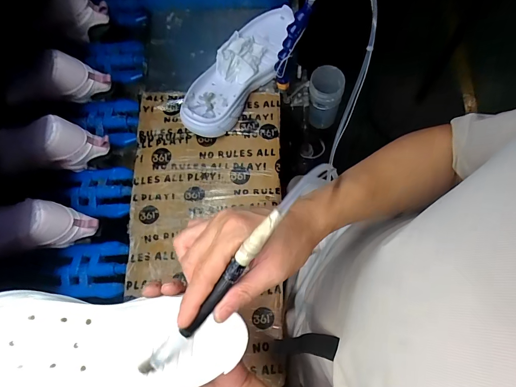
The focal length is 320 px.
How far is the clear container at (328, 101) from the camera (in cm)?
69.8
